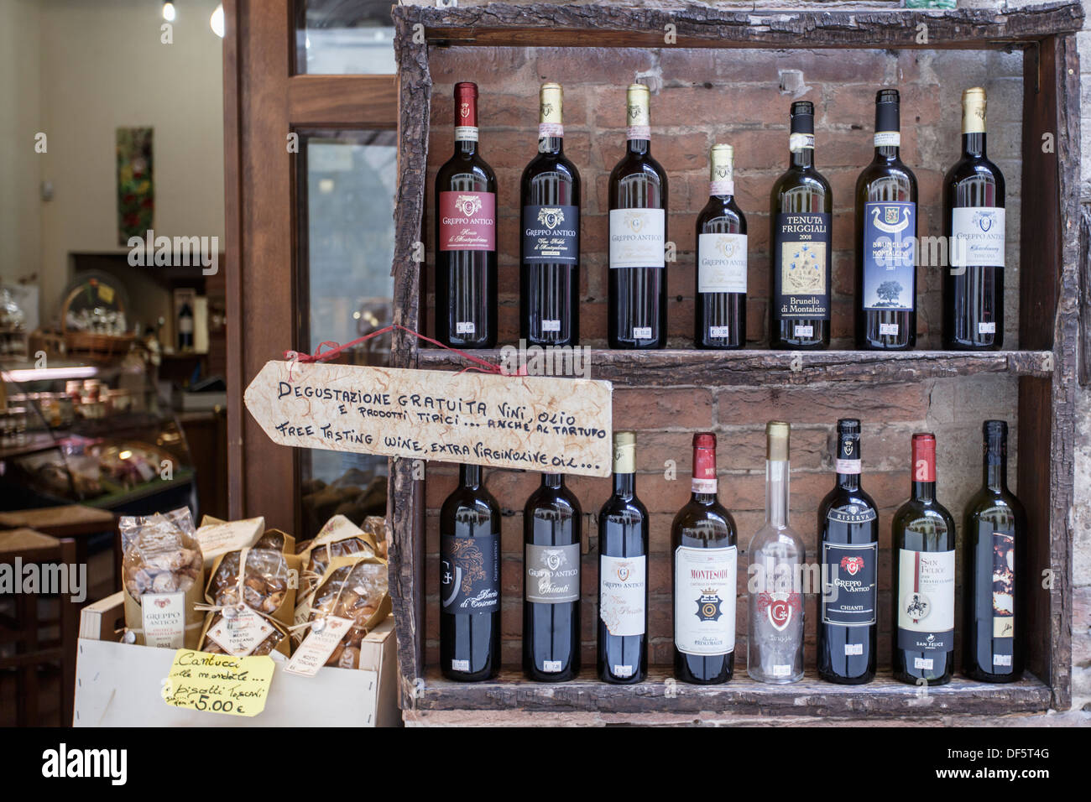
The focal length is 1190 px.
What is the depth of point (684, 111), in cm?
149.8
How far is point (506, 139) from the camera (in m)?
1.49
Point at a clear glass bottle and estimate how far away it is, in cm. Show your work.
Pixel: (775, 575)
Endpoints: (775, 679), (777, 420)
Apparent size = √((777 - 775)² + (679 - 420)²) = 259 px
Real size ≈ 31.2 cm
Depth = focal length × real size / apparent size = 1190 × 31.2 / 259 = 143.4 cm
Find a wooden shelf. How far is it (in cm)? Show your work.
Pixel: (779, 366)
Endpoints: (417, 366), (1050, 366)
Apparent size = 1050 - 417 = 633 px
Real size ≈ 70.6 cm
Depth = focal length × real size / apparent size = 1190 × 70.6 / 633 = 132.7 cm
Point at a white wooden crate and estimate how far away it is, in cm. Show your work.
Pixel: (288, 700)
Endpoints: (75, 674), (396, 694)
Apparent size = √((396 - 75)² + (694 - 674)²) = 322 px
Real size ≈ 38.7 cm
Depth = focal length × real size / apparent size = 1190 × 38.7 / 322 = 143.0 cm
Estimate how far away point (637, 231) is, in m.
1.35
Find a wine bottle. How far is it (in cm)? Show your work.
Pixel: (466, 236)
Endpoints: (466, 82), (466, 346)
Apparent size = 346 - 82 = 264 px
Real size ≈ 30.5 cm
Depth = focal length × real size / apparent size = 1190 × 30.5 / 264 = 137.5 cm
